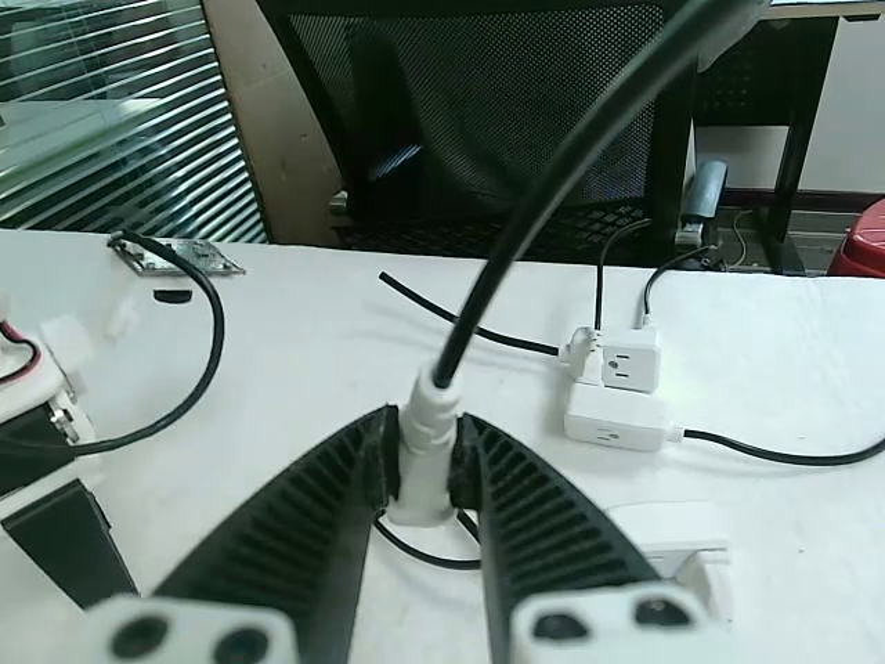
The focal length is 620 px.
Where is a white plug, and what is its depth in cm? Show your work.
Pixel: (603, 415)
Edges: (567, 410), (679, 428)
Apparent size = sqrt((679 - 567)^2 + (428 - 410)^2) = 113 px
Actual size ≈ 5.2 cm
Depth = focal length * actual size / apparent size = 620 * 5.2 / 113 = 28.5 cm
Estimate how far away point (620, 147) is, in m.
0.667
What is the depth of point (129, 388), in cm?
39.0
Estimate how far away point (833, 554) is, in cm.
25.7
